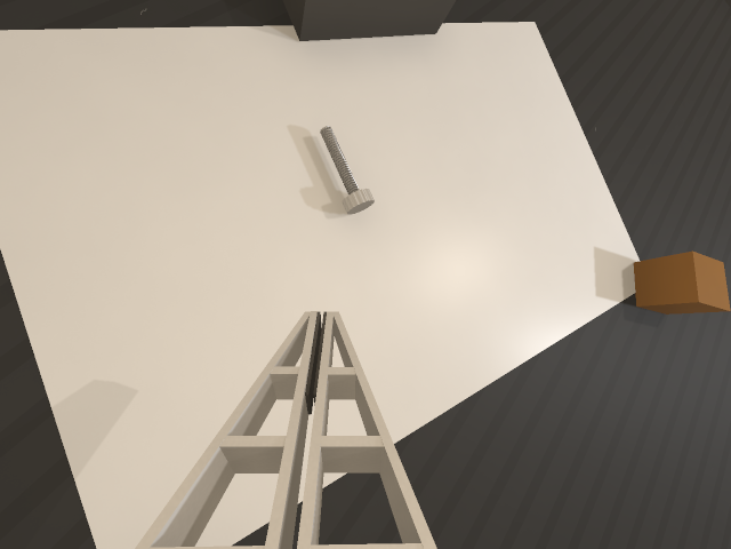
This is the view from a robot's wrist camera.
1. How far must I translate sideways so my jaws align with point (487, 416), in mm? Positive means right.
+97
2. What is the fingertip distance to the bolt near (355, 196), in mm?
104
3. Relative to the gripper, how far over to the left or right is the block near (681, 284), in mm? Count right as positive.
+276
4. What distance is point (563, 203) from the robot's fingertips, in mm?
266
5. The block near (681, 284): still ahead of the fingertips after they advance 180mm in the direction they face? Write 1 for yes and 0 for no.
0
